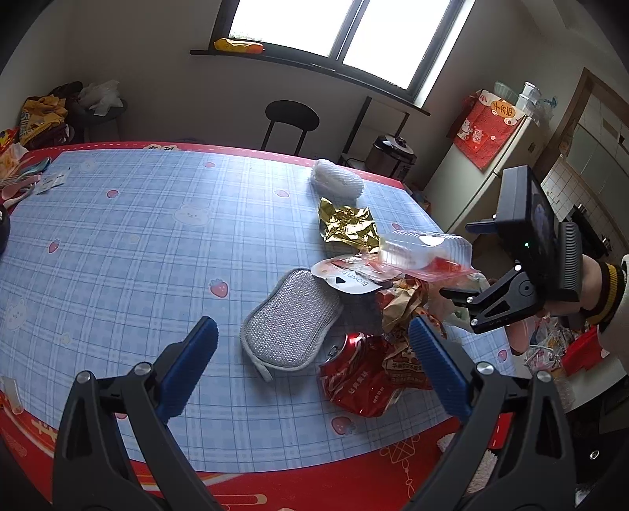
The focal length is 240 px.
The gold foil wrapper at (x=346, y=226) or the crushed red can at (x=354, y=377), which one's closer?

The crushed red can

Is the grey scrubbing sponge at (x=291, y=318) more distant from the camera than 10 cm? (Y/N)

Y

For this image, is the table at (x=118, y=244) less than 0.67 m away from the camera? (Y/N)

Y

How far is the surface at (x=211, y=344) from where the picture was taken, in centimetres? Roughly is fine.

10 cm

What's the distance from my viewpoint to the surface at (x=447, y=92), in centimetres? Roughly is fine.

128 cm

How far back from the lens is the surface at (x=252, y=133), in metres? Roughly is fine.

1.24 m

